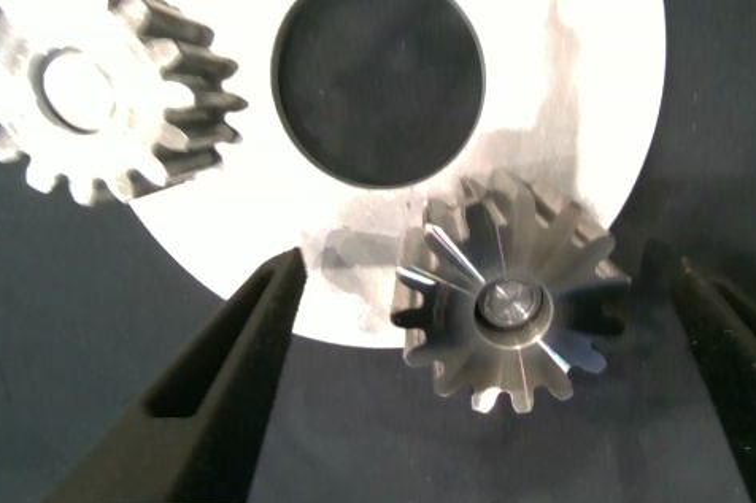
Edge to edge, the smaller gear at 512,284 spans 4.7 cm.
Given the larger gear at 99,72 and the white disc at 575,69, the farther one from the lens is the white disc.
